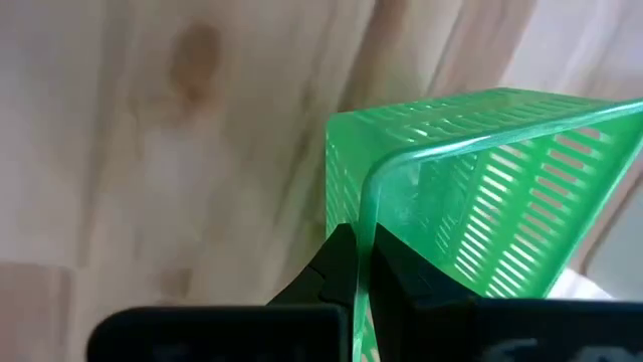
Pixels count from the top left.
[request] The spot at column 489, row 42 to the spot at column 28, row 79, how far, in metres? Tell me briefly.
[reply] About 0.206 m.
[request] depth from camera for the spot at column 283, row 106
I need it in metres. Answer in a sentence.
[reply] The spot at column 283, row 106 sits about 0.149 m away.
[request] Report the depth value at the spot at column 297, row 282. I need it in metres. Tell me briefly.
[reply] 0.066 m, roughly.
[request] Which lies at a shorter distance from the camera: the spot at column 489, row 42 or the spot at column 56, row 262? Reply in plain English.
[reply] The spot at column 56, row 262, by the look of it.
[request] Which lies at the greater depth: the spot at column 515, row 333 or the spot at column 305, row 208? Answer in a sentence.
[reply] I think the spot at column 305, row 208.
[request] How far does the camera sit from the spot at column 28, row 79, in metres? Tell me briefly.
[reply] About 0.115 m.
